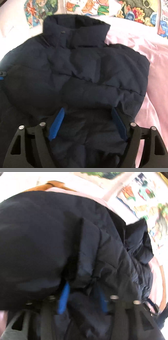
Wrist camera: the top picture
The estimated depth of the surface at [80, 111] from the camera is 13 cm.
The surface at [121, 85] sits 14 cm from the camera.
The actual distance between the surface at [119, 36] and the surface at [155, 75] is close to 23 cm.
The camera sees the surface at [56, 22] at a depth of 22 cm.
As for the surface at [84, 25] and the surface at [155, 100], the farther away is the surface at [84, 25].
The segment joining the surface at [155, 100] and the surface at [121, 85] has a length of 11 cm.
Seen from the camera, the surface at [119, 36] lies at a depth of 29 cm.
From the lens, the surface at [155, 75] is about 16 cm away.
